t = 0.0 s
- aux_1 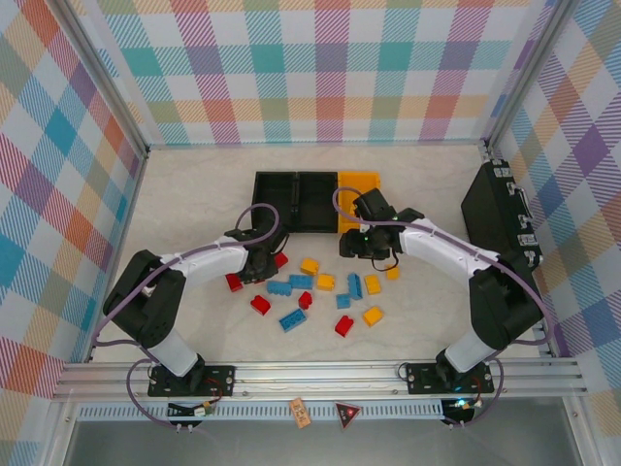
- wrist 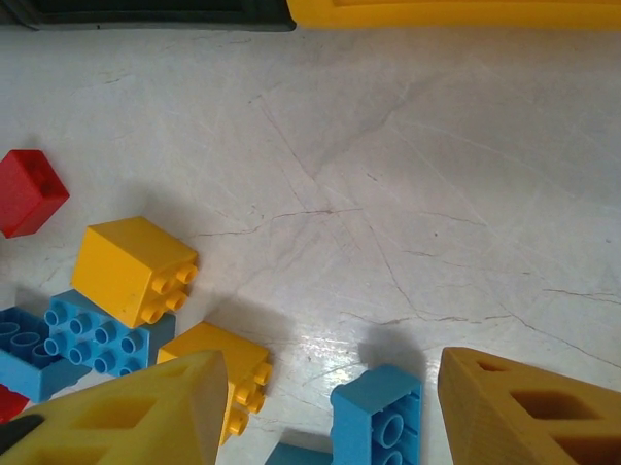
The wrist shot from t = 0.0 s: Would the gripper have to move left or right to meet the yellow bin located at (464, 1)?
right
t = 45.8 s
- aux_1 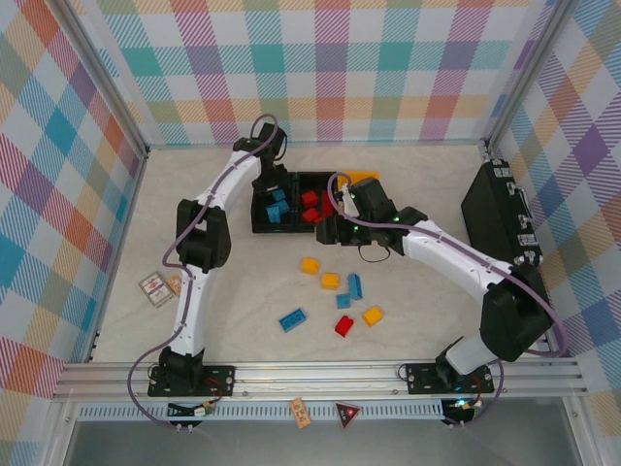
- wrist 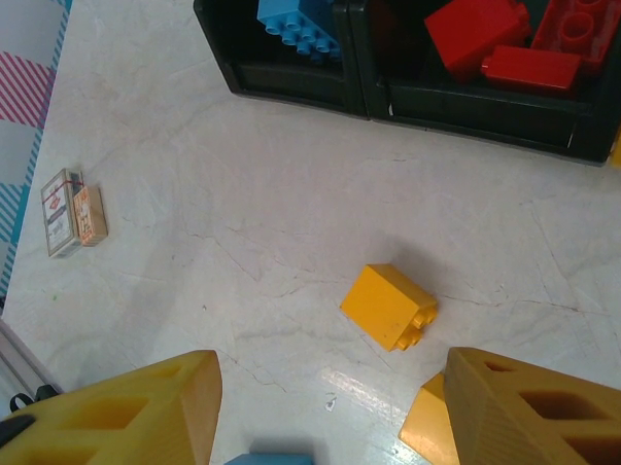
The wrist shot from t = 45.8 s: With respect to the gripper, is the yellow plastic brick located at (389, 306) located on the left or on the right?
right
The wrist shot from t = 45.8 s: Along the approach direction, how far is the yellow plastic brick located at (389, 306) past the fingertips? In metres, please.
0.108 m
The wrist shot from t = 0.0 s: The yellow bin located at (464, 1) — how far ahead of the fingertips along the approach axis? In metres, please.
0.062 m
